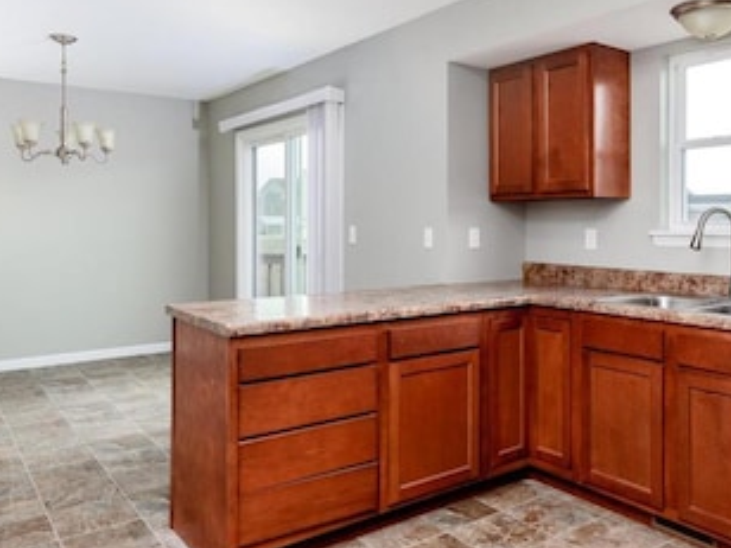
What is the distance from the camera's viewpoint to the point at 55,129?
20.3ft

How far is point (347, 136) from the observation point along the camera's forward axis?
15.2ft

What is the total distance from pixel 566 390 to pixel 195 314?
1.61 m

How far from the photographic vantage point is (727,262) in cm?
303

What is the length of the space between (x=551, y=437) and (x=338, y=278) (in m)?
2.07

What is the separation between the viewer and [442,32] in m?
3.73

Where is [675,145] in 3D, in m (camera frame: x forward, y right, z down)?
(3.26, 1.54, -0.63)

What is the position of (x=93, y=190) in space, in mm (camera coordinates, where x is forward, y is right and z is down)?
(6413, -2365, -760)

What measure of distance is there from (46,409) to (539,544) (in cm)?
354

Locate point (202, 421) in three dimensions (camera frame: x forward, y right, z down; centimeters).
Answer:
(268, -57, 52)

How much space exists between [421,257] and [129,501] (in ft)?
6.16

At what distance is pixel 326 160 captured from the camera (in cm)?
481

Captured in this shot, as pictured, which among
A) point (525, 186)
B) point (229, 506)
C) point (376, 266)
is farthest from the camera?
point (376, 266)

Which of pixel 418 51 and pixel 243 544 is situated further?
pixel 418 51

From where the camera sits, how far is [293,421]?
103 inches

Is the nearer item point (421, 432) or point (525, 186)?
point (421, 432)

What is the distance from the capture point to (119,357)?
21.7 ft

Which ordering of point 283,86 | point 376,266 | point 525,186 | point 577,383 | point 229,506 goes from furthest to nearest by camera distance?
point 283,86, point 376,266, point 525,186, point 577,383, point 229,506

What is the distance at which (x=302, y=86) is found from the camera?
5172 millimetres

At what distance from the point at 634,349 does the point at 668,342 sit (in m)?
0.16

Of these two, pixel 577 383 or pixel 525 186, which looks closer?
pixel 577 383

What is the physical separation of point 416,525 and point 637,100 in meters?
2.28

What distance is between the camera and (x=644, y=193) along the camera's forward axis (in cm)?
337
